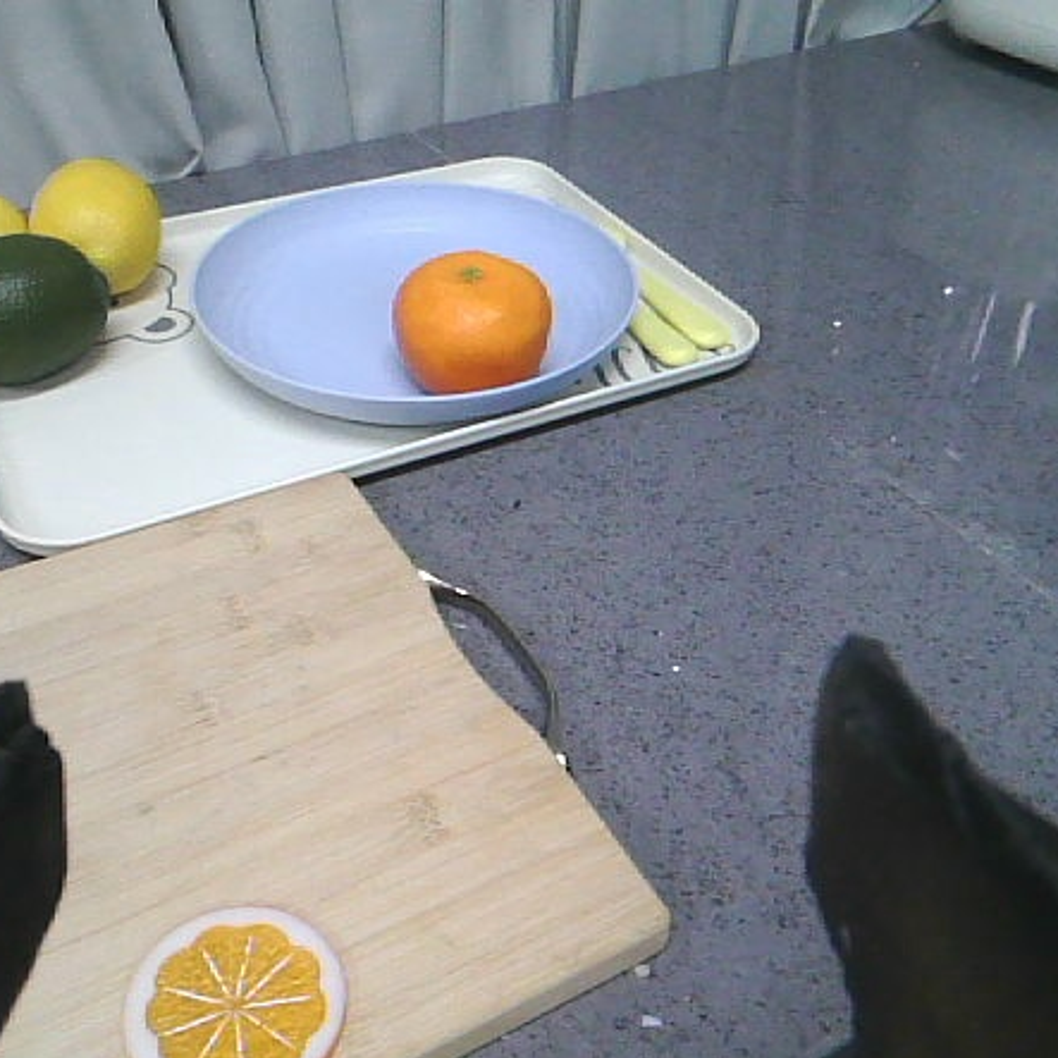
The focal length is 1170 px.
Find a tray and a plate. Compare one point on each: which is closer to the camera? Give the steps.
Tray: at (154, 431), depth ≈ 54.3 cm
Plate: at (297, 287), depth ≈ 64.7 cm
Compare the depths: 54.3 < 64.7
Closer to the camera: tray
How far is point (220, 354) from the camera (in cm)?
56.0
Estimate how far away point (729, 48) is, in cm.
93.9
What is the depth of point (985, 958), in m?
0.080
